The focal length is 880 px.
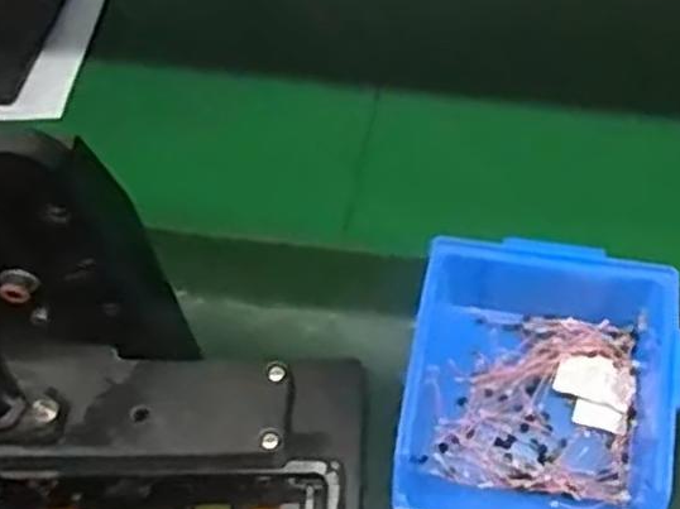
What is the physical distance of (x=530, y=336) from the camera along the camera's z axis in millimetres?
462

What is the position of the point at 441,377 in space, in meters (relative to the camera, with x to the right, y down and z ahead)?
(0.054, 0.065, 0.454)

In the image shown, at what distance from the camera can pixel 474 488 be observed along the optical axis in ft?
1.38

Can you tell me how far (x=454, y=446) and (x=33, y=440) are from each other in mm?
196

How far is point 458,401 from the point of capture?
0.45m

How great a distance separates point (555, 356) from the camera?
0.45 metres

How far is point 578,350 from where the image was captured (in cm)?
45.0

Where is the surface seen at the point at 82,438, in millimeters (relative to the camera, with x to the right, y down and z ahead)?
(-101, 75, 358)

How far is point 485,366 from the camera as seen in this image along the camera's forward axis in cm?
45.4

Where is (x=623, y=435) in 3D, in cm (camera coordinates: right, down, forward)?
(14.5, 9.3, 42.8)

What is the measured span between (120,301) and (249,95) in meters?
0.29

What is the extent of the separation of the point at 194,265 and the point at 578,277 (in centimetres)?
22.4

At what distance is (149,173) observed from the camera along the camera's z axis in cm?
56.8

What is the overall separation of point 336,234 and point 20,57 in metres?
0.27

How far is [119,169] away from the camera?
56.7cm

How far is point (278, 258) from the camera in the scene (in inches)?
20.70

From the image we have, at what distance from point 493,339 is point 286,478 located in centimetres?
13.3
